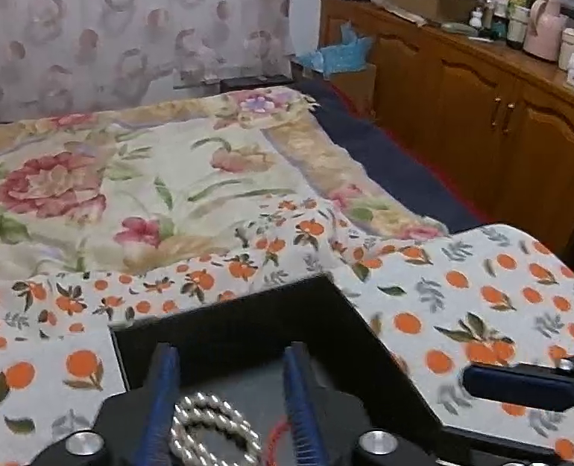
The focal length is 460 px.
Next, the distance between the surface at [527, 190] and the surface at [500, 236].
a) 62 centimeters b) 111 centimeters
Answer: b
Q: distance between the surface at [257, 192] and the surface at [169, 91]?
a) 55 centimeters b) 194 centimeters c) 127 centimeters d) 83 centimeters
Answer: c
Give an estimate of the distance between the surface at [182, 6] and the surface at [442, 444].
a) 201 centimeters b) 436 centimeters
Answer: a
Guess how far the surface at [182, 6] is from the lens.
a) 320 centimeters b) 1023 centimeters c) 179 centimeters d) 572 centimeters
Answer: c
How much more depth does the surface at [549, 88] have than the surface at [500, 236]?
a) 209 centimeters b) 127 centimeters c) 47 centimeters d) 77 centimeters
Answer: d
Guess how far the surface at [527, 190] is from the lens.
a) 248 centimeters b) 137 centimeters c) 42 centimeters d) 75 centimeters
Answer: b
Which is farther away in this picture, the surface at [442, 444] or the surface at [257, 192]?
a) the surface at [257, 192] b) the surface at [442, 444]
Answer: a
